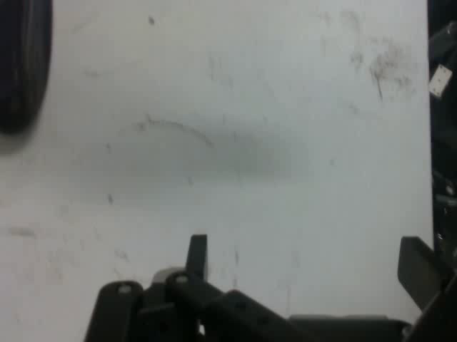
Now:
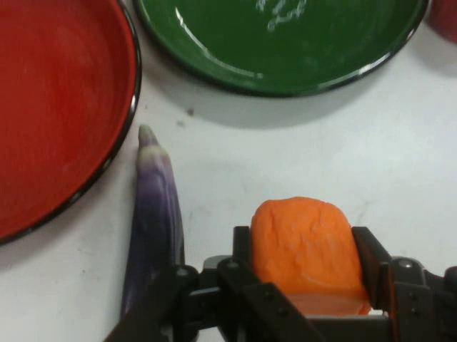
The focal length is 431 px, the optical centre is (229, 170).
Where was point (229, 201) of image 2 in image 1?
out of view
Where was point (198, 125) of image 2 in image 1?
out of view
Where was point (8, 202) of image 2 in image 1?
out of view
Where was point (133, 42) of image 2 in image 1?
out of view
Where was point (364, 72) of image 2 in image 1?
out of view
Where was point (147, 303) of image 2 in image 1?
on the gripper
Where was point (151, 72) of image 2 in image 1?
out of view
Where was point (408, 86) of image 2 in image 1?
out of view
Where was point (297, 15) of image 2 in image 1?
out of view
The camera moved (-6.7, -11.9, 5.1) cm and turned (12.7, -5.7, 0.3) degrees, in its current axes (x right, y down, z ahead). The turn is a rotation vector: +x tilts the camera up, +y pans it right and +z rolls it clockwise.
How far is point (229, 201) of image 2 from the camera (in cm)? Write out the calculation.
Same point in image 1: out of view, so can't triangulate
Depth ≈ 28.9 cm
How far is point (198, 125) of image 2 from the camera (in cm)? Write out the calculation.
Same point in image 1: out of view, so can't triangulate
Depth ≈ 30.6 cm
